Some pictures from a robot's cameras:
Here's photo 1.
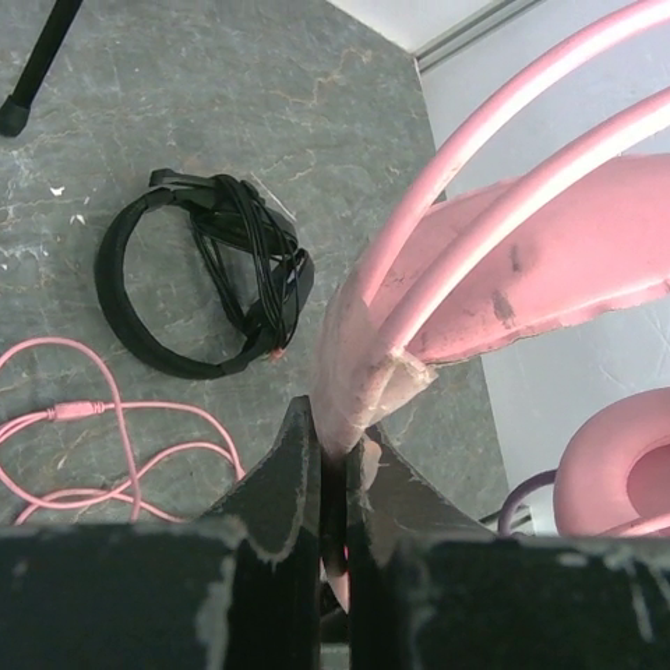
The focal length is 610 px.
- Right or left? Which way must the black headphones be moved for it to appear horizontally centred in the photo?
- right
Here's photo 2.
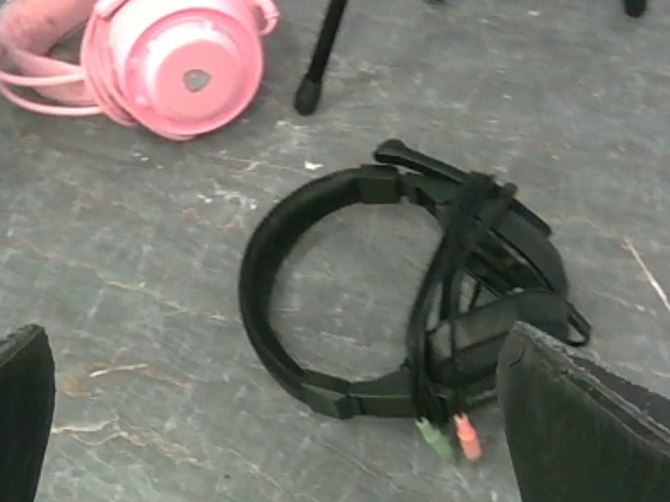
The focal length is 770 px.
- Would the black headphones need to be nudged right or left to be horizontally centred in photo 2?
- left
